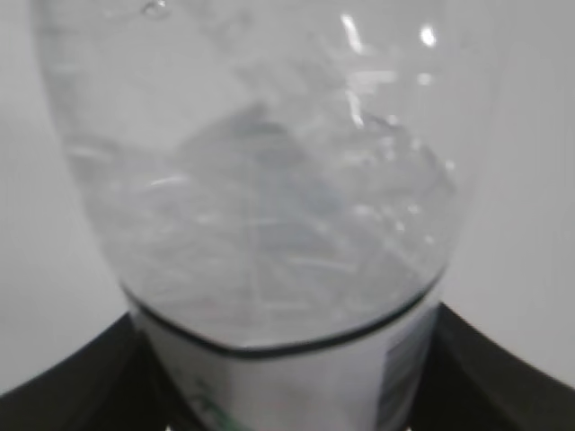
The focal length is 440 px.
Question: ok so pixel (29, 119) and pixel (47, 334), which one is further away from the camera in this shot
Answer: pixel (29, 119)

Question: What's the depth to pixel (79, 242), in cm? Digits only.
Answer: 30.6

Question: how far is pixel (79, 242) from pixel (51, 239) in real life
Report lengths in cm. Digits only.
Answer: 2.1

